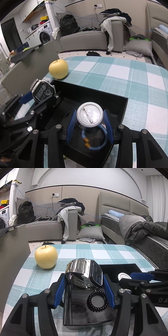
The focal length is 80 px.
the surface at (66, 34) depth: 1323 mm.
direct distance the round silver pin badge seen at (90, 115)–the watch seen at (42, 90): 88 mm.
depth reading for the watch seen at (42, 90): 123 mm.
lens-to-round silver pin badge seen at (90, 115) distance: 119 mm.
Euclidean the surface at (72, 98)–the surface at (46, 138): 151 mm.
farther one between the surface at (45, 133) and the surface at (124, 101): The surface at (124, 101).
line length the surface at (45, 133) to the surface at (75, 37): 1430 mm.
